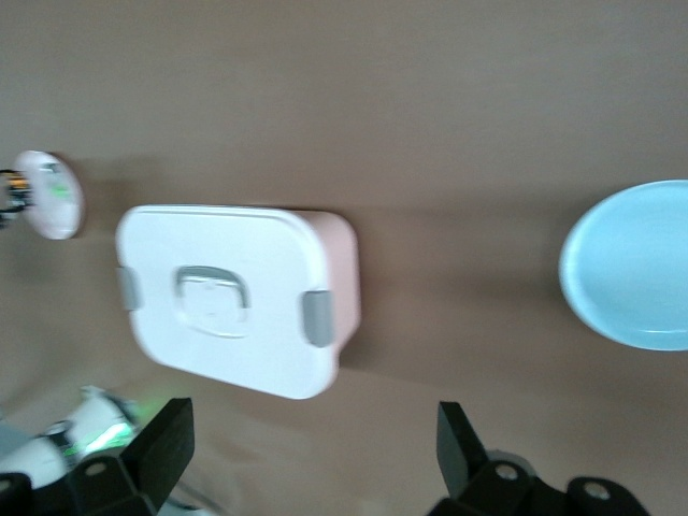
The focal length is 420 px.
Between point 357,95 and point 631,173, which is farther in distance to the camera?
point 357,95

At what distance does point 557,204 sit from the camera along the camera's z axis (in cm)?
47.0

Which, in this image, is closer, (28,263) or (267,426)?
(267,426)

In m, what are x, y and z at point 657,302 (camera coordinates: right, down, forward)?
(0.338, 0.047, 0.448)

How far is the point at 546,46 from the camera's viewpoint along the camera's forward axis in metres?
0.432

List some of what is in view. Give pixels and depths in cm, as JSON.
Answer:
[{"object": "blue plate", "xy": [633, 269], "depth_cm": 44.9}]

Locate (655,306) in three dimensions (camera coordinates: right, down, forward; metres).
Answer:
(0.337, 0.052, 0.450)

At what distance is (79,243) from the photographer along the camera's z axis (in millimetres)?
895

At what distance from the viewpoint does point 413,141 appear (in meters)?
0.520

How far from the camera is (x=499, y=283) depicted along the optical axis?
20.60 inches

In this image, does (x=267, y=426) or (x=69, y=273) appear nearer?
(x=267, y=426)

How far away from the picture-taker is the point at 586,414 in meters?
0.521

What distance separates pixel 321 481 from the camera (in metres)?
0.768

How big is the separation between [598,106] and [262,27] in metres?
0.431

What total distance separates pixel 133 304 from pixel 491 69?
0.567m

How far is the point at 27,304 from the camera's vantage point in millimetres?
1072

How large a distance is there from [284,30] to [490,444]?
2.107 feet

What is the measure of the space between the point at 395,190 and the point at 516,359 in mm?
272
